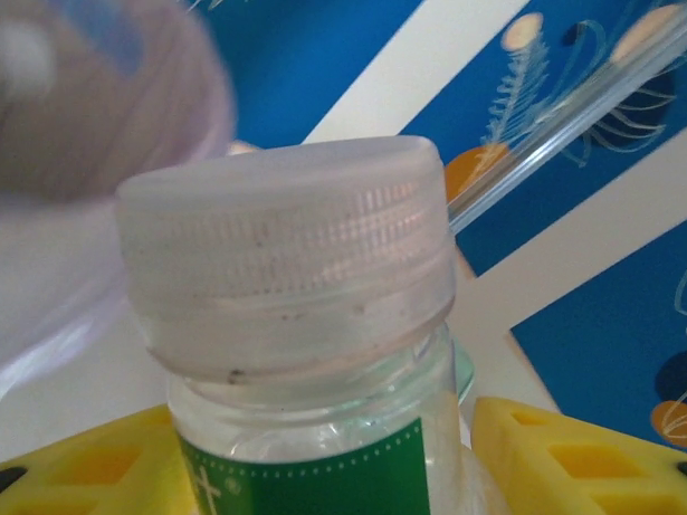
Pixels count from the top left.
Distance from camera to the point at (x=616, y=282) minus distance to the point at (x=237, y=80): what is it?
Around 9 inches, I think.

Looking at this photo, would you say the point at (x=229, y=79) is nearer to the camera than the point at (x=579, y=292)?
Yes.

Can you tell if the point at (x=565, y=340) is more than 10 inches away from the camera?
Yes.

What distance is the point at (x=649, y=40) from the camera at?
Close to 26 inches.

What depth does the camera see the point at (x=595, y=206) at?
Maybe 28 inches.

